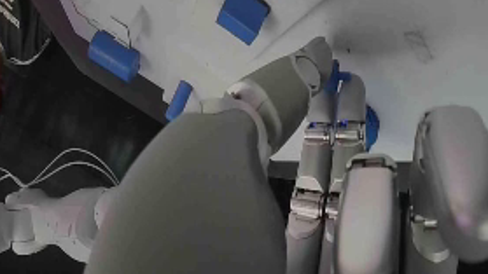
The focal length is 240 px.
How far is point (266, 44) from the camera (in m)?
0.141
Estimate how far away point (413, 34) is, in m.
0.099
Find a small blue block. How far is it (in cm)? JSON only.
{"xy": [242, 13], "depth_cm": 10.8}
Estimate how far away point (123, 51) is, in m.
0.240
